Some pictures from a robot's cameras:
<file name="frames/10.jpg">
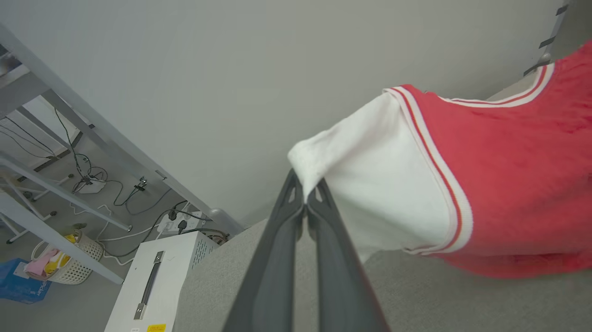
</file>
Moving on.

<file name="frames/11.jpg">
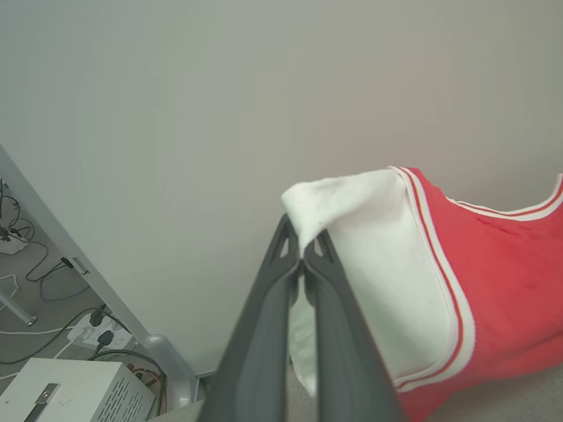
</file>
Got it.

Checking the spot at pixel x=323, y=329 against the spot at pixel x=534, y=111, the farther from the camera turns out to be the spot at pixel x=534, y=111.
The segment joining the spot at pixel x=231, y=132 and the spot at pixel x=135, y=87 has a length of 4 inches.
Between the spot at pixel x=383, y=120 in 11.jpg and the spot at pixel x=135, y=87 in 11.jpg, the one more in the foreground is the spot at pixel x=135, y=87 in 11.jpg.
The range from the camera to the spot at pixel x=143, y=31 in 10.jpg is 14 inches.
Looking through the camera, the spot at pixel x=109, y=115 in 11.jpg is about 12 inches away.
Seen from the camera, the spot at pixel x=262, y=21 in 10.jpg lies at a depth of 16 inches.
